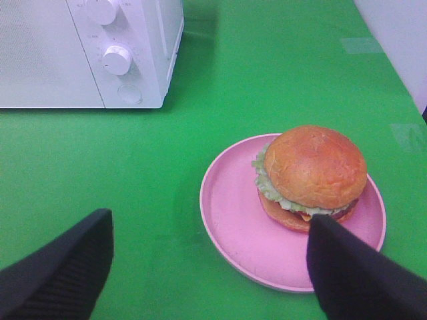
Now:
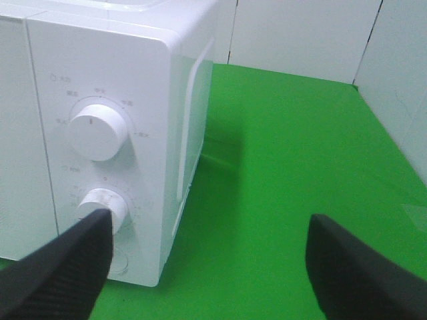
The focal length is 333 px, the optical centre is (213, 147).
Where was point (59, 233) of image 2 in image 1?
[96, 81]
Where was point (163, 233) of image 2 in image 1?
[157, 72]
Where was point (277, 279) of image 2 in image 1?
[240, 97]
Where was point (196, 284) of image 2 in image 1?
[188, 106]
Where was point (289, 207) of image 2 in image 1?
[252, 56]
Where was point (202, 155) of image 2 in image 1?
[185, 31]
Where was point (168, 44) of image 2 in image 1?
out of view
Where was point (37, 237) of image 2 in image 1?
[85, 87]
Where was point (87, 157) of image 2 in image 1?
[99, 23]
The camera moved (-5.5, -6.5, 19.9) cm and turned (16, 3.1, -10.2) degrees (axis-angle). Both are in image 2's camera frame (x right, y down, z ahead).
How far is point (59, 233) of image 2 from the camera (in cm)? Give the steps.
Match in image 1: (96, 81)
Lens distortion: small
With the camera's turn undone = (96, 81) rotated by (-16, -3.1, 10.2) degrees = (84, 153)
Parallax in y = 153 − 233 = -80 px
Pixels from centre = 153 − 147 = 6 px
Depth = (focal length × move down − pixels from centre × move ahead) ÷ parallax = (333 × (-6.5) − 6 × 19.9) ÷ (-80) = (-2164.5 − 119.4) ÷ (-80) = -2283.9 ÷ (-80) = 28.5 cm
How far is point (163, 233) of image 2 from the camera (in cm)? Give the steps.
Match in image 1: (157, 72)
Lens distortion: small
With the camera's turn undone = (157, 72) rotated by (-16, -3.1, 10.2) degrees = (146, 155)
Parallax in y = 155 − 233 = -78 px
Pixels from centre = 155 − 147 = 8 px
Depth = (focal length × move down − pixels from centre × move ahead) ÷ parallax = (333 × (-6.5) − 8 × 19.9) ÷ (-78) = (-2164.5 − 159.2) ÷ (-78) = -2323.7 ÷ (-78) = 29.8 cm
